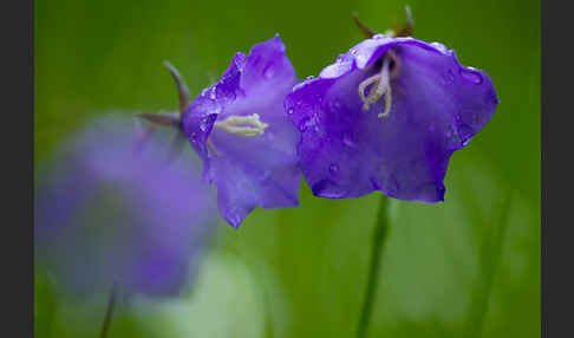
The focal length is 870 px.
Using depth, how far is pixel 441,123 from pixel 135,252? A rough figure will do. Don't use digits.
Answer: eight centimetres
dist pixel 156,252 to the flower center near 380,84? A rough figure will do. Don't use digits.
Answer: seven centimetres
How far does the camera sit from the flower center near 380,84? A rough figure will do. Don't use digits.
Answer: seventeen centimetres
In this photo, does pixel 156,252 lie less than 10 centimetres from the point the shot was taken from?
Answer: no
